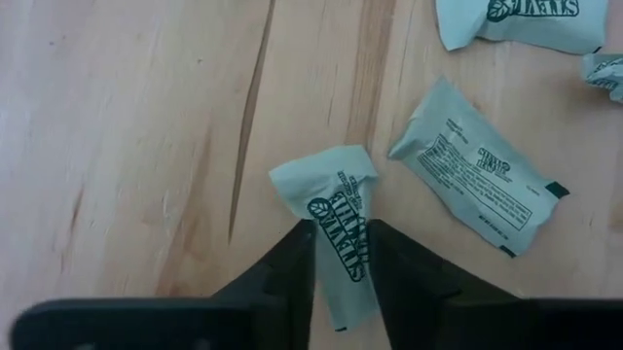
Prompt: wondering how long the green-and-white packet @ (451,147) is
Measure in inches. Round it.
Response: ~2 inches

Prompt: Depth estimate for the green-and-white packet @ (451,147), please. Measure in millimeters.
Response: ~107 millimeters

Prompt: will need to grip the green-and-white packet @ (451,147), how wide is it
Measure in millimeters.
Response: ~30 millimeters

